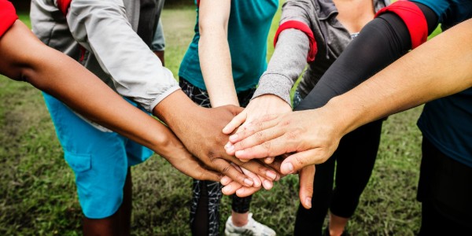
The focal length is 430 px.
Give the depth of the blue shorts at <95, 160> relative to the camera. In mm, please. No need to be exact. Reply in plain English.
As far as I can tell, the blue shorts at <95, 160> are 1084 mm from the camera.
